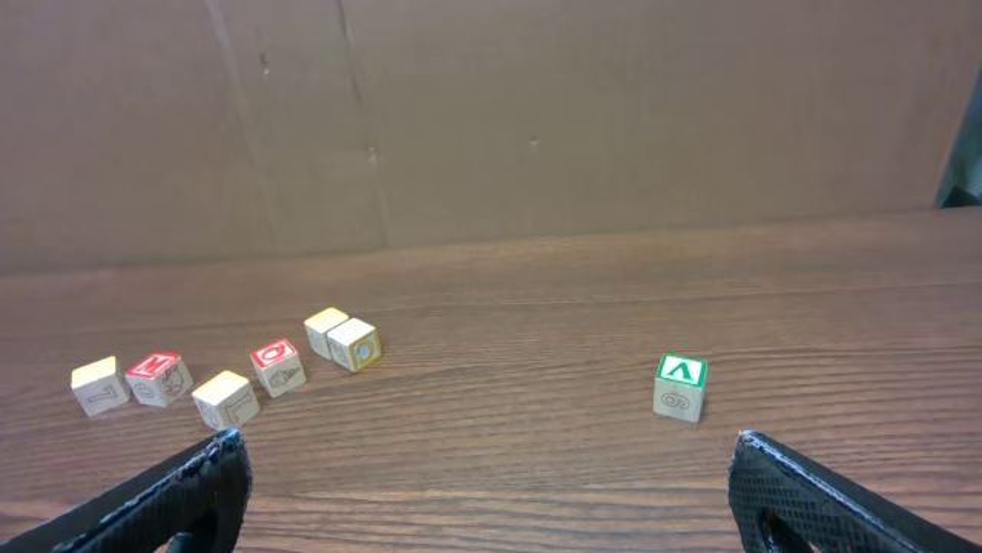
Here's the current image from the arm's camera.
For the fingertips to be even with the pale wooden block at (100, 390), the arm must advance 24.6 centimeters.
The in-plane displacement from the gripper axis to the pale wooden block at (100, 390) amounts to 31.1 centimeters to the left and 17.7 centimeters down.
